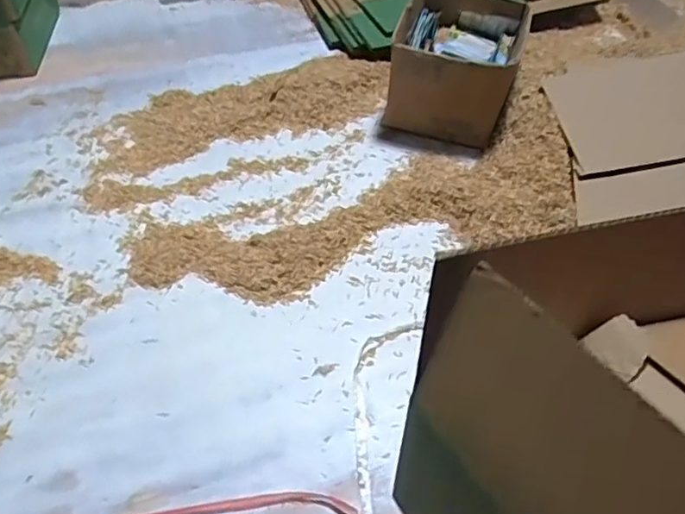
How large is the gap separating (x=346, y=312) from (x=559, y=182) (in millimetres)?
310

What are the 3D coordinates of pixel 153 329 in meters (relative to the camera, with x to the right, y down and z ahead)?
(-0.191, 0.074, 0.630)

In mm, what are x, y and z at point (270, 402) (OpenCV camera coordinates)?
(-67, 136, 583)

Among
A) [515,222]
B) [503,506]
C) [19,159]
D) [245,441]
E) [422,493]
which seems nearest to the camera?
[503,506]

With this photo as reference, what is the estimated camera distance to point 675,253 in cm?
39.7

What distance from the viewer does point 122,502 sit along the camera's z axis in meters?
0.52

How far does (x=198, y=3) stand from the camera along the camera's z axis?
1.04 meters

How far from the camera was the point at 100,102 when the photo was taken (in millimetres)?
868

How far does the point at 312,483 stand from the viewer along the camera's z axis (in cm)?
53.1

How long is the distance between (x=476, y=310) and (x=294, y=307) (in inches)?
14.32

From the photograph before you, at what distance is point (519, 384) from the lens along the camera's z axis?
0.29 m

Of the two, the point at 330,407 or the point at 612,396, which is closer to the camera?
the point at 612,396

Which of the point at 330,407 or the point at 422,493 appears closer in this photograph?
the point at 422,493

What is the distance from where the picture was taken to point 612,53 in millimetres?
890

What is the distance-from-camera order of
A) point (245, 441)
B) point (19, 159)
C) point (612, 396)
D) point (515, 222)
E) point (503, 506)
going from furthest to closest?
1. point (19, 159)
2. point (515, 222)
3. point (245, 441)
4. point (503, 506)
5. point (612, 396)

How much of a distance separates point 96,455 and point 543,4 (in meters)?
0.96

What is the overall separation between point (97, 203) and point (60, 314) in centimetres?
15.7

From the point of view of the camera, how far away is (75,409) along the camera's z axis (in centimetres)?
57.4

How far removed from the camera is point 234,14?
1.01m

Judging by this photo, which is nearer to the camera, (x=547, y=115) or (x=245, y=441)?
(x=245, y=441)

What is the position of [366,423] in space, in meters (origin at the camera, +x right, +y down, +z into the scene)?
(0.022, 0.152, 0.566)

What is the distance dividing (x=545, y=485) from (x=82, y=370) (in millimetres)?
475

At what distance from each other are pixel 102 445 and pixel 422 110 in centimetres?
53.8
